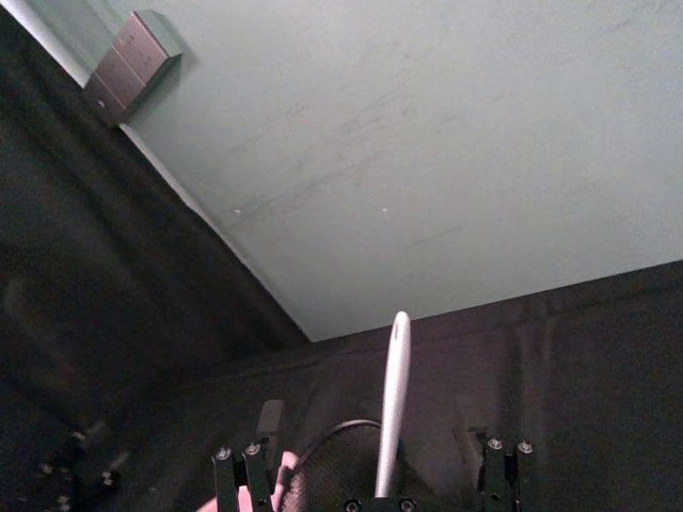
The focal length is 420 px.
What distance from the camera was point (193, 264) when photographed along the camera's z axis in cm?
100.1

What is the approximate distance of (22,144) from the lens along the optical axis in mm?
841

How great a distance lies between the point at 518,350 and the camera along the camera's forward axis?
0.385 m

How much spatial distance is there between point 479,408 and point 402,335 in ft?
0.640

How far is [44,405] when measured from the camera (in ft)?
2.723

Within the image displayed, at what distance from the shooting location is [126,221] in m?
0.932

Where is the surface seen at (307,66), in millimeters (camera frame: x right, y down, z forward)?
(-55, -320, 702)

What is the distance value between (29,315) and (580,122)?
1046 mm

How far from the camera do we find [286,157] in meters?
0.827

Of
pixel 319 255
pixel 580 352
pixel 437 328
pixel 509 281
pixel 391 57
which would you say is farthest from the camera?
pixel 319 255

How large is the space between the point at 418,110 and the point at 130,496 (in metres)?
0.721

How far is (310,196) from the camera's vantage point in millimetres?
863

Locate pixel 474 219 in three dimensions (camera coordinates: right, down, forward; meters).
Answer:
(0.240, -0.068, 0.757)

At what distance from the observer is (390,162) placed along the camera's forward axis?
75.2cm

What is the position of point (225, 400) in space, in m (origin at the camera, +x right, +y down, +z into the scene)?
(-0.180, 0.224, 0.654)

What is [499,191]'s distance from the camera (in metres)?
0.708

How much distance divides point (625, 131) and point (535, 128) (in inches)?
4.68

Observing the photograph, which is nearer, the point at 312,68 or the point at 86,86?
the point at 312,68

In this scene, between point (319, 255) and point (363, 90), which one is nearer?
point (363, 90)

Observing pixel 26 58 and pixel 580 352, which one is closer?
pixel 580 352

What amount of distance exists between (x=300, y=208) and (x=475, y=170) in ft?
1.200

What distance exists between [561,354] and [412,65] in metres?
0.481

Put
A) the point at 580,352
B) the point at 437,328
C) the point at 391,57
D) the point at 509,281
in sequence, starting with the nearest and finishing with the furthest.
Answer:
the point at 580,352
the point at 437,328
the point at 391,57
the point at 509,281
